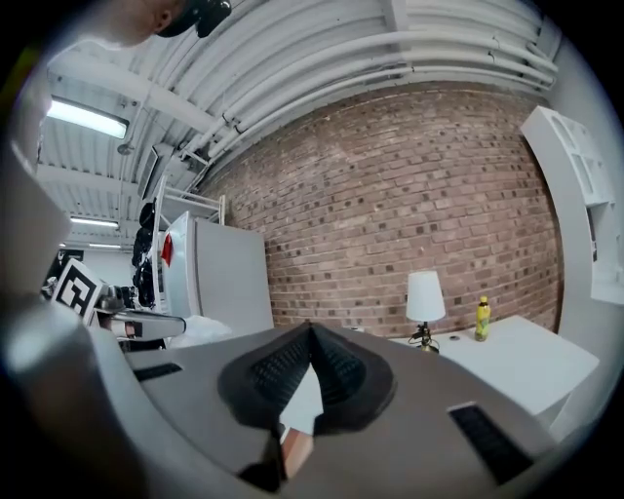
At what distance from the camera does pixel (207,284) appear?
Approximately 60 cm.
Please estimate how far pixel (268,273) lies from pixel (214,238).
Approximately 51 cm.
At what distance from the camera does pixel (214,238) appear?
Approximately 67 cm.
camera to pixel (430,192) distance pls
Approximately 67 cm.
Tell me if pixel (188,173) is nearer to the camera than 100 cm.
No.
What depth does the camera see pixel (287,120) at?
Approximately 112 cm.
